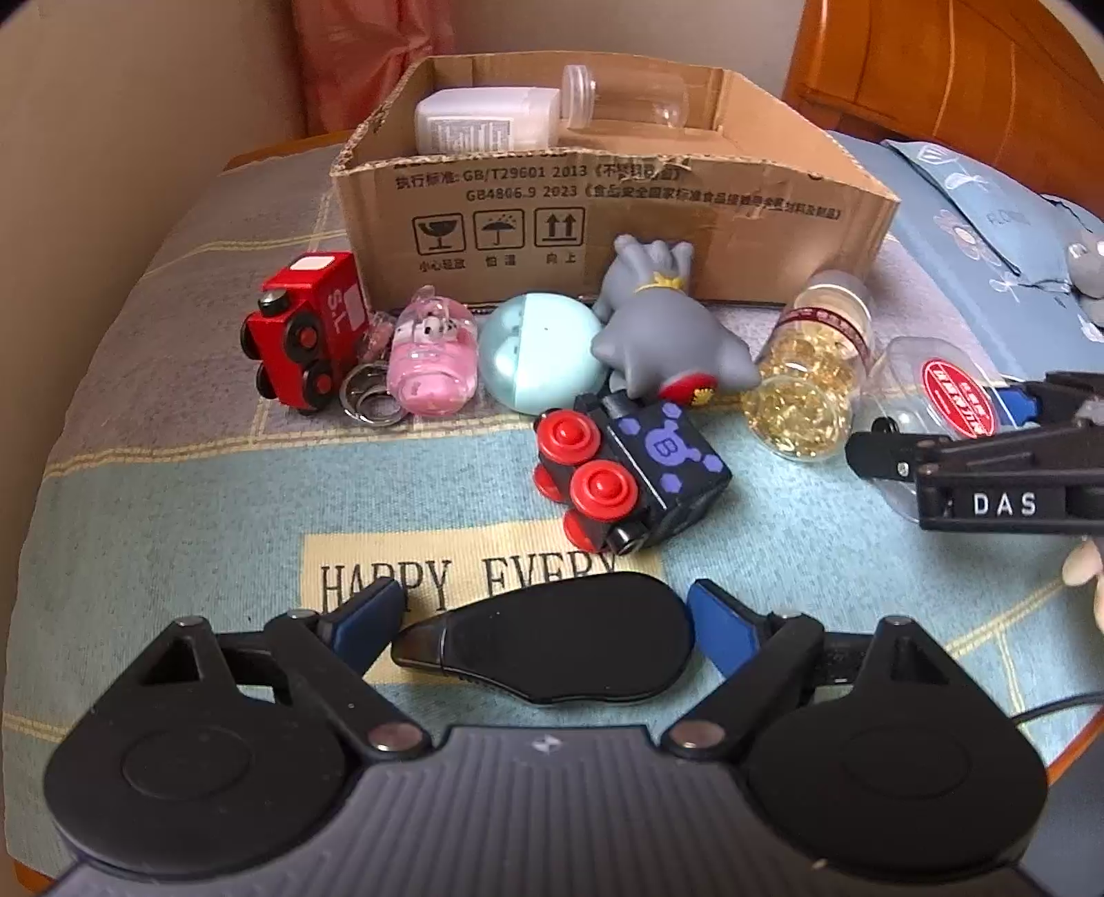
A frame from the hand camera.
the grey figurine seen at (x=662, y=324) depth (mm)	169
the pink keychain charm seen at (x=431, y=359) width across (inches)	1.3
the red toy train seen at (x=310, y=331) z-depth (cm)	16.3
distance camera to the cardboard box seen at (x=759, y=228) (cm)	19.3
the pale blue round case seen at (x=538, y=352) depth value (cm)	18.4
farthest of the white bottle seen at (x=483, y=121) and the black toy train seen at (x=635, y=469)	white bottle
